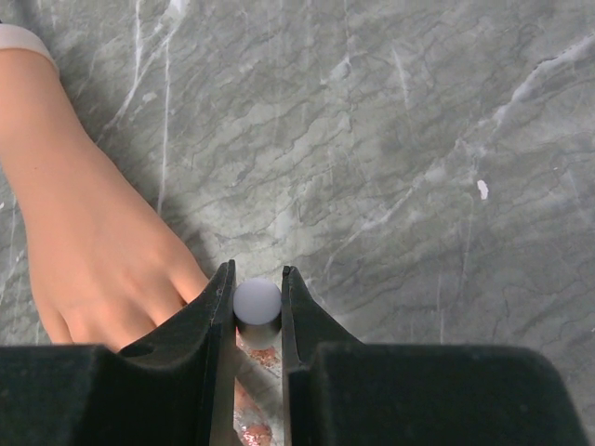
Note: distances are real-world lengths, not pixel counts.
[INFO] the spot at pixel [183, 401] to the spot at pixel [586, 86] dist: 7.3 inches
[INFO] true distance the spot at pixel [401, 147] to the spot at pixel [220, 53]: 4.2 inches
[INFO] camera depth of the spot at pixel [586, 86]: 6.5 inches
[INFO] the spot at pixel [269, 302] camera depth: 4.8 inches
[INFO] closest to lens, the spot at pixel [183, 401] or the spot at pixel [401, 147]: the spot at pixel [183, 401]
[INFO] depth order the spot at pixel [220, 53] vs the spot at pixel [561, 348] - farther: the spot at pixel [220, 53]
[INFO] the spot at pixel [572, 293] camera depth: 6.3 inches
